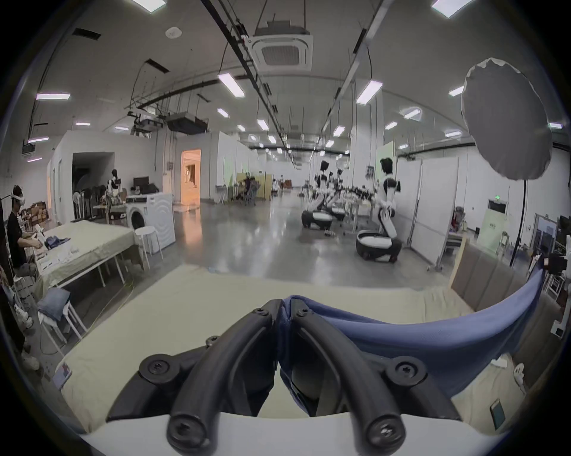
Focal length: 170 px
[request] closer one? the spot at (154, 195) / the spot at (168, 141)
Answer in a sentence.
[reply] Comparing the spot at (154, 195) with the spot at (168, 141), the nearer to the camera is the spot at (154, 195).
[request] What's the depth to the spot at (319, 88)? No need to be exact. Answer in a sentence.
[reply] The range from the camera to the spot at (319, 88) is 4.9 m.
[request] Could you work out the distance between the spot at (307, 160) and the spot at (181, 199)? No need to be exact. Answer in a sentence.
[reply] The distance of the spot at (307, 160) from the spot at (181, 199) is about 6.0 m.
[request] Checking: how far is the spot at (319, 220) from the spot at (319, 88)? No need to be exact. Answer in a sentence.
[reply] A string stretched from the spot at (319, 220) to the spot at (319, 88) would measure 5.4 m.
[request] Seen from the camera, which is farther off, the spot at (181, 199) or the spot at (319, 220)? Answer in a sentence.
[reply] Measured from the camera, the farther of the spot at (181, 199) and the spot at (319, 220) is the spot at (181, 199).
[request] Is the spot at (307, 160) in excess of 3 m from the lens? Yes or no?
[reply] yes
